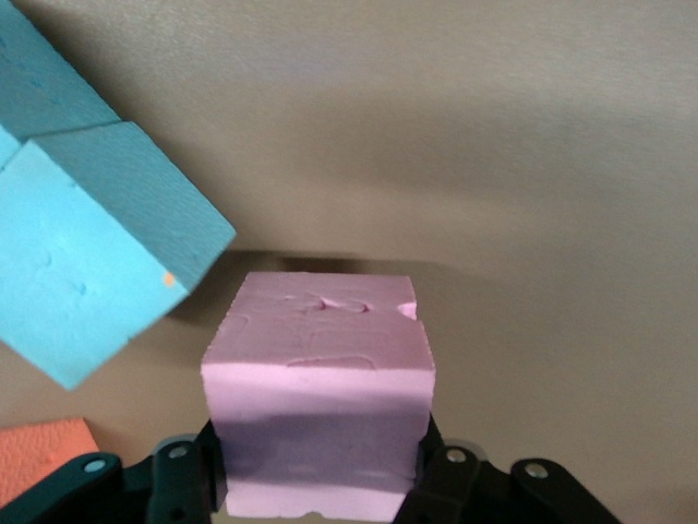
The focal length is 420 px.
[request] Which one is farther, camera-wise: the orange cube at (38, 459) or the pink cube at (322, 394)?
[reply] the orange cube
[request] From this vantage point, how far off is the point at (498, 145)? No need to be exact.
[reply] about 171 mm
[request] How far from the camera would you say the point at (380, 406) is? No need to be exact.
[reply] about 118 mm
[request] Taking depth into account, what's the distance between the point at (380, 406) and the point at (241, 239)? No need to be exact.
[reply] about 101 mm
[request] Where along the depth axis is the point at (154, 209), counting from the camera? No need to be exact.
[reply] about 142 mm
